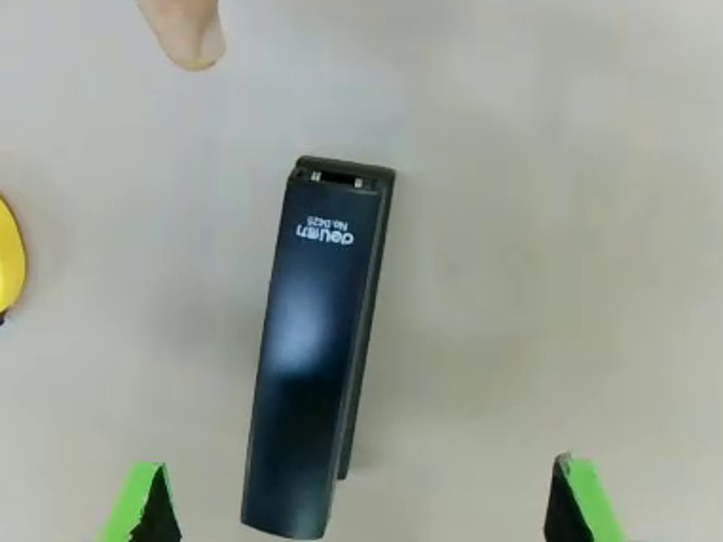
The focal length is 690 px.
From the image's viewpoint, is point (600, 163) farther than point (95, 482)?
No

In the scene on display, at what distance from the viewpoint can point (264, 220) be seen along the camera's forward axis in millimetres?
247

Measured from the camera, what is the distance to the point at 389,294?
24.6cm

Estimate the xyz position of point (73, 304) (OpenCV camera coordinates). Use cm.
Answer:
(-12.3, 1.4, 27.8)

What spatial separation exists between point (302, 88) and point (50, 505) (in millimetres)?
251

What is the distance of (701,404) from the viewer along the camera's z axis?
9.21 inches

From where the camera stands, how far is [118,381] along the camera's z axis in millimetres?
286

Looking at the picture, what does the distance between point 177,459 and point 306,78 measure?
0.17m

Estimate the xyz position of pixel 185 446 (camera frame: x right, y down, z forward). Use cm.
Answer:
(-7.7, 7.6, 28.8)

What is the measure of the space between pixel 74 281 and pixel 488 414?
176 mm

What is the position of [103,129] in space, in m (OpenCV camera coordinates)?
(-0.099, -0.054, 0.250)

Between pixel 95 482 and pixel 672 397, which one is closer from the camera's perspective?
pixel 672 397

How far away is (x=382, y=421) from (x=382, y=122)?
4.48 inches

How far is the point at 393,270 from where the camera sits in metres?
0.24

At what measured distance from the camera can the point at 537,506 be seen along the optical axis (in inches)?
10.29

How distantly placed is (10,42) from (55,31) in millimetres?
24

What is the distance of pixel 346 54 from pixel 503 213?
7.5 centimetres

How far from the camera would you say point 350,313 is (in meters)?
0.21

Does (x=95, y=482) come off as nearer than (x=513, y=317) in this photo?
No

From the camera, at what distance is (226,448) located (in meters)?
0.28

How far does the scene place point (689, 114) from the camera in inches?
8.08
